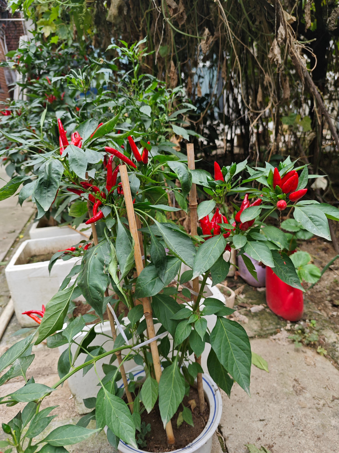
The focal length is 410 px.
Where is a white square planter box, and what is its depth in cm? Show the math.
Location: (36, 275)
Edge pixels: (16, 317), (68, 228)
Size in the image = sqrt((68 - 16)**2 + (317 - 228)**2) = 103 px
Physical size ~ 28.0 cm
Distance from the camera = focal length * physical size / size in the image = 410 * 28.0 / 103 = 111.5 cm
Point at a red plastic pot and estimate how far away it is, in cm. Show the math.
Location: (283, 297)
Edge pixels: (266, 266), (298, 319)
Size in the image = sqrt((298 - 266)**2 + (319 - 266)**2) = 62 px
Physical size ~ 17.3 cm
Distance from the camera = focal length * physical size / size in the image = 410 * 17.3 / 62 = 114.4 cm
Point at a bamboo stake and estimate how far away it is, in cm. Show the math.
Location: (144, 299)
Edge pixels: (122, 165), (171, 441)
Size in the image = sqrt((171 - 122)**2 + (441 - 165)**2) = 280 px
Physical size ~ 42.2 cm
Distance from the camera = focal length * physical size / size in the image = 410 * 42.2 / 280 = 61.8 cm
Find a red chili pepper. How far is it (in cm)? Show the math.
Location: (109, 174)
Edge pixels: (108, 191), (112, 154)
Size in the image = sqrt((112 - 108)**2 + (191 - 154)**2) = 37 px
Physical size ~ 5.5 cm
Distance from the camera = focal length * physical size / size in the image = 410 * 5.5 / 37 = 60.9 cm
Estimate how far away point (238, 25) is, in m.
1.20
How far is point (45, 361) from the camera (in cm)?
106.9
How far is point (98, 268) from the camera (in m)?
0.56
